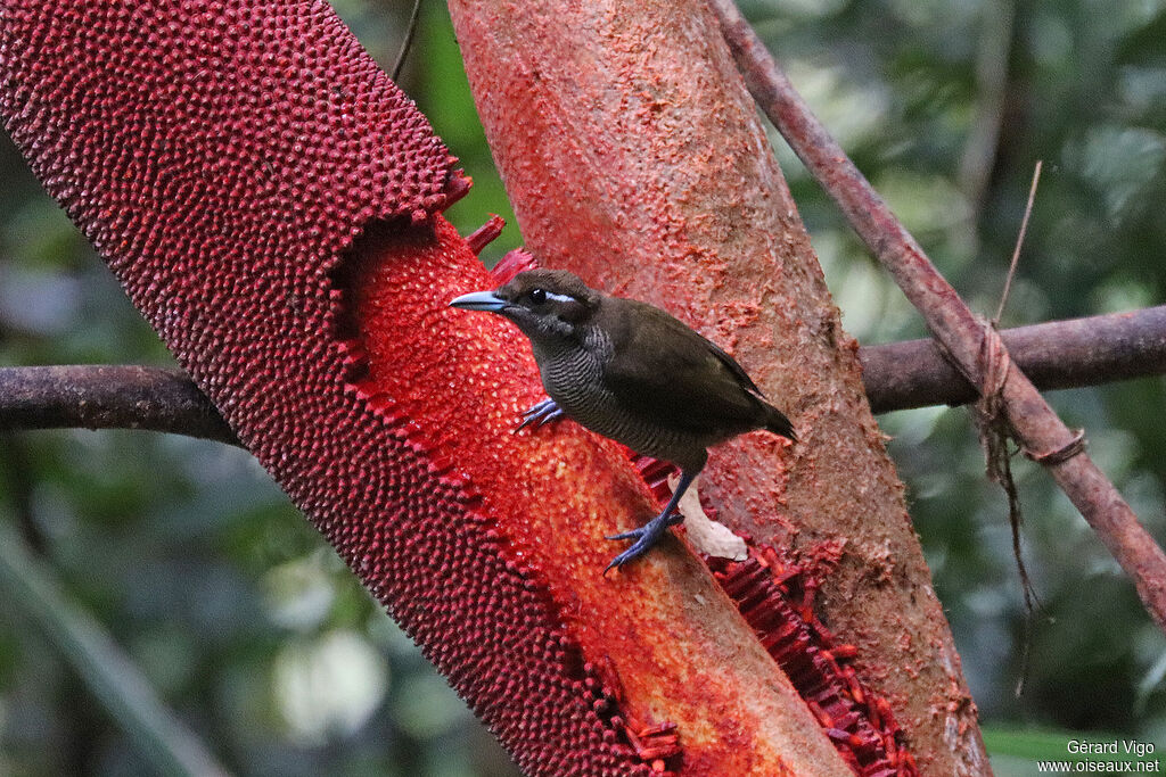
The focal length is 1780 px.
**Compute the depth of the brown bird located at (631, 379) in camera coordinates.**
Measured from the camera, the brown bird located at (631, 379) is 31 in away.

